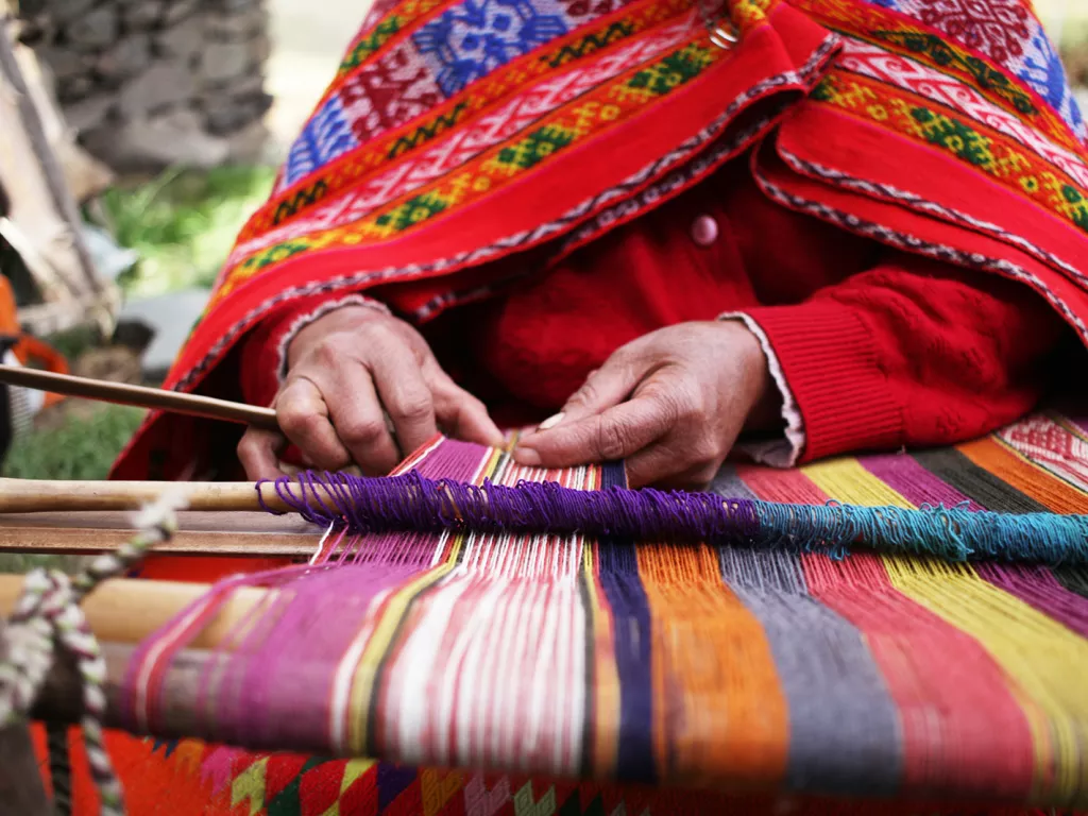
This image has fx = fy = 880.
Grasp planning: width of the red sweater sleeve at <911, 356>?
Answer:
About 11.9 centimetres.
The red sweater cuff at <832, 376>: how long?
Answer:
About 9.8 centimetres.
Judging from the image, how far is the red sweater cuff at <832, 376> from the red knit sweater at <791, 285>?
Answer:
About 12.0 centimetres.
